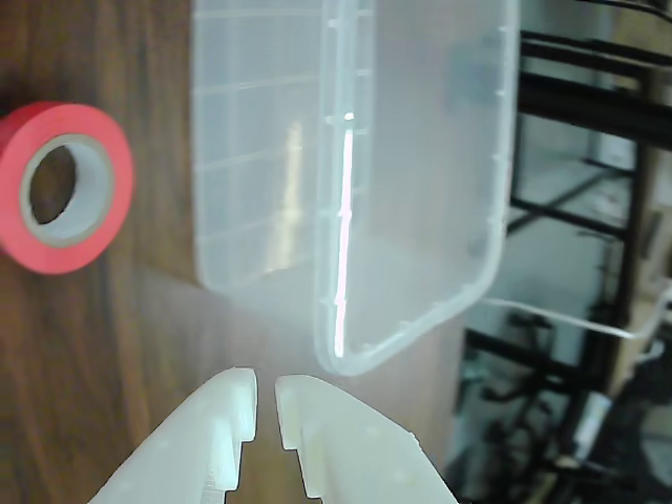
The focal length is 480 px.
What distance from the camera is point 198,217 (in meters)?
0.212
